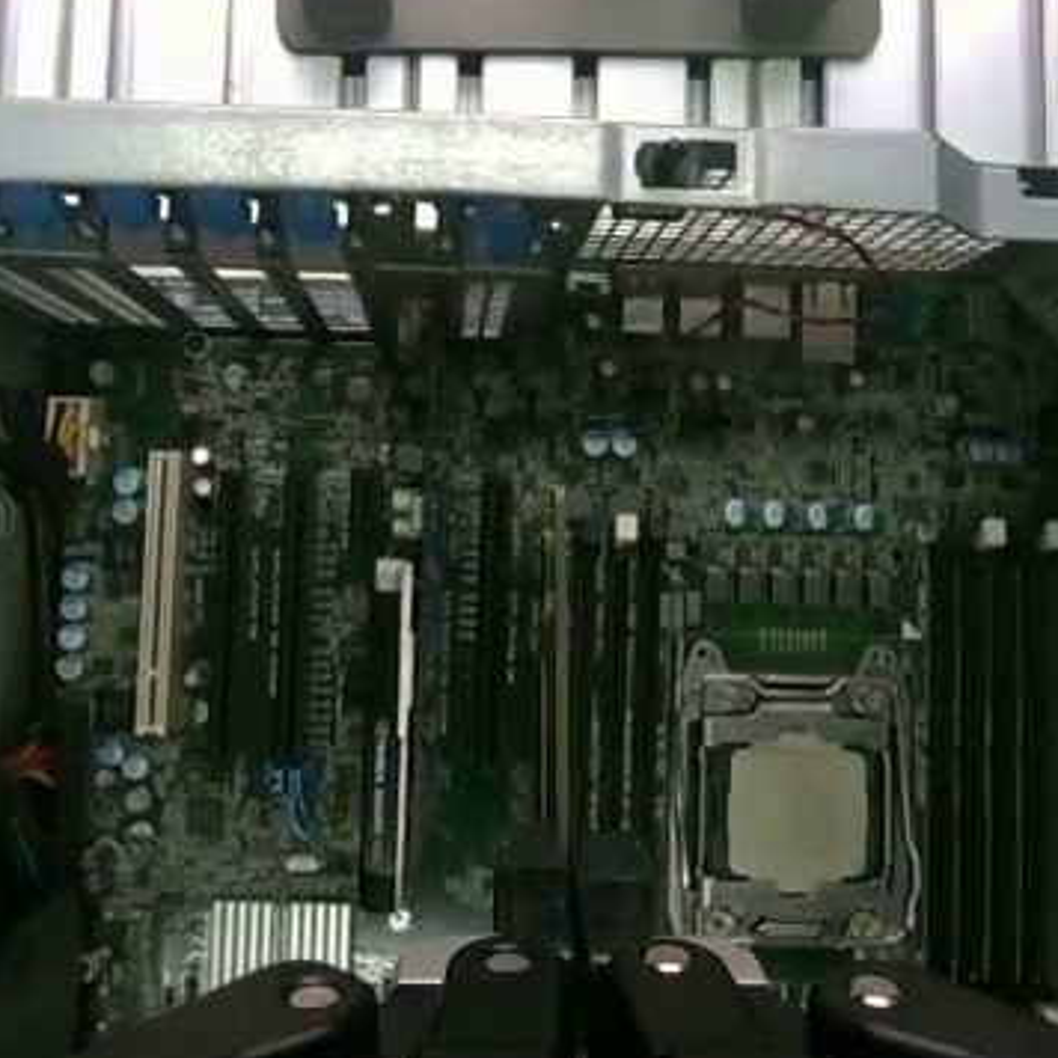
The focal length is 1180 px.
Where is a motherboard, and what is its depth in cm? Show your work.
Pixel: (589, 515)
Edges: (64, 687), (928, 608)
Apparent size = sqrt((928 - 64)^2 + (687 - 608)^2) = 868 px
True size ≈ 27.2 cm
Distance = focal length * true size / apparent size = 1180 * 27.2 / 868 = 37.0 cm
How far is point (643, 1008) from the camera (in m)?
0.10
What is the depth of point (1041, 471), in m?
0.38
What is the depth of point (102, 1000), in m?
0.36
